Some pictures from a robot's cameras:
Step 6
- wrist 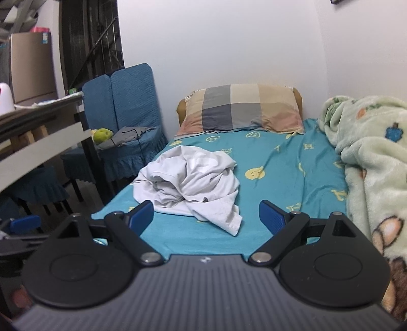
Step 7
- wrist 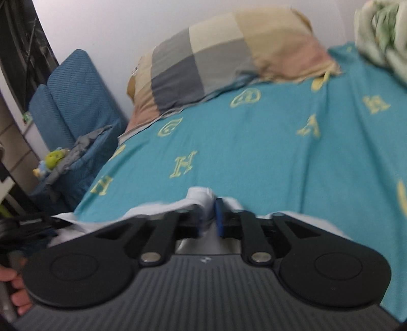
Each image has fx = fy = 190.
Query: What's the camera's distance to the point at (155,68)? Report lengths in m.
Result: 0.571 m
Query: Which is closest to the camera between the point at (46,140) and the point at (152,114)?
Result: the point at (152,114)
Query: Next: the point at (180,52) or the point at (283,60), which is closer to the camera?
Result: the point at (283,60)
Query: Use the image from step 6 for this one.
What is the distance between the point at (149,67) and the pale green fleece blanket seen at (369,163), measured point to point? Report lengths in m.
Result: 1.469 m
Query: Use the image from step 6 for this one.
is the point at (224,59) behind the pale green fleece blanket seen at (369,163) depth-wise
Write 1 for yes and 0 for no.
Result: 1
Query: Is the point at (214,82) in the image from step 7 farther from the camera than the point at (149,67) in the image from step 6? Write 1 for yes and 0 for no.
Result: 0
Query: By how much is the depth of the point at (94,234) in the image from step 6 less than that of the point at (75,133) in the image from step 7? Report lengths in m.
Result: 0.856 m
